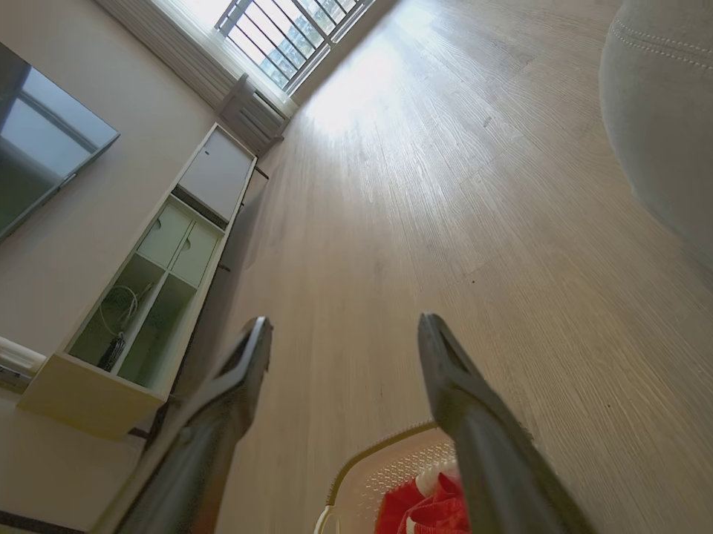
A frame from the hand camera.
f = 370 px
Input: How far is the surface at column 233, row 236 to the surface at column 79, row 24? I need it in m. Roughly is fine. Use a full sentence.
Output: The real-world distance between the surface at column 233, row 236 and the surface at column 79, row 24 is approximately 1.99 m.
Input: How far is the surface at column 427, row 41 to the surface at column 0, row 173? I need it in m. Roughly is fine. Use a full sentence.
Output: The real-world distance between the surface at column 427, row 41 and the surface at column 0, row 173 is approximately 2.03 m.
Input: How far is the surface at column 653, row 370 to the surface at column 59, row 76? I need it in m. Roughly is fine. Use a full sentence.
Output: The real-world distance between the surface at column 653, row 370 and the surface at column 59, row 76 is approximately 3.03 m.
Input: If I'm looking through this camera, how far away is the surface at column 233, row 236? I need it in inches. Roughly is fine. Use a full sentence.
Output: In this image, the depth of the surface at column 233, row 236 is roughly 98 in.
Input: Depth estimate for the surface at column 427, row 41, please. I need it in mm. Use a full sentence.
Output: The surface at column 427, row 41 is at a depth of 1802 mm.
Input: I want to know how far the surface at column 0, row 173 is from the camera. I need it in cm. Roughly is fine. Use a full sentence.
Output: The surface at column 0, row 173 has a depth from the camera of 147 cm.
